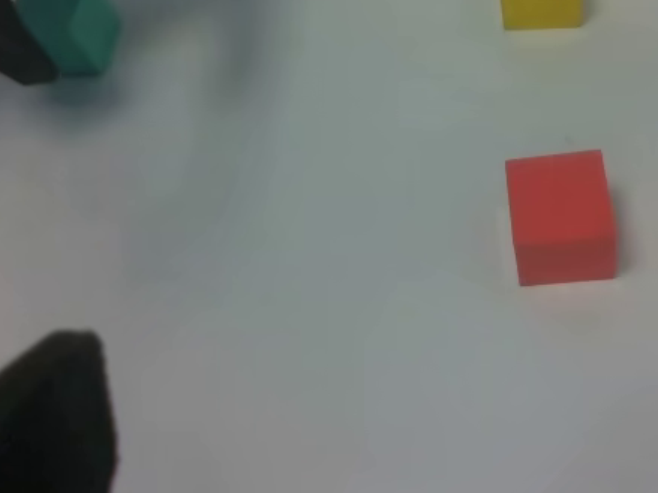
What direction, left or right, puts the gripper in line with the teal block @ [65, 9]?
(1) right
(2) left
2
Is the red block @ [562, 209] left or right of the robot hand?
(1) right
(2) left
1
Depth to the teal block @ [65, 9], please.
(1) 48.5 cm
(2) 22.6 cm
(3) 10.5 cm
1
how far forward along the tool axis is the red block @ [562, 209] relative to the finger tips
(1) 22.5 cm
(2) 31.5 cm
1
